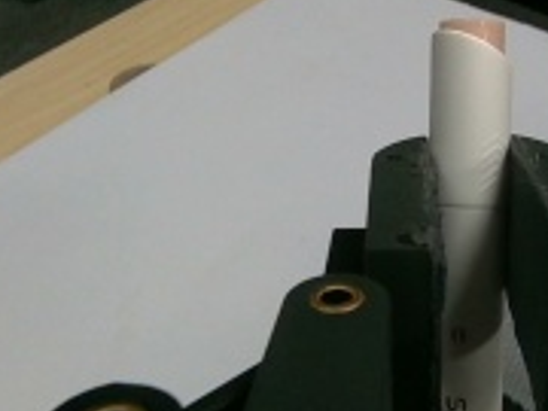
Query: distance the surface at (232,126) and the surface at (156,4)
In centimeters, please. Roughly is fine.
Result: 20 centimeters
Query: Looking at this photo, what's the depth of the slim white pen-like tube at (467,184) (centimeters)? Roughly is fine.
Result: 10 centimeters
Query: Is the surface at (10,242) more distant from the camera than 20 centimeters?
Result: Yes
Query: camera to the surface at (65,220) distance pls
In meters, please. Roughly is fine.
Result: 0.39 meters
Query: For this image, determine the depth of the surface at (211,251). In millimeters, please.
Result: 369 millimeters
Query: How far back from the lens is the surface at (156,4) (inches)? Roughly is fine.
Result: 23 inches
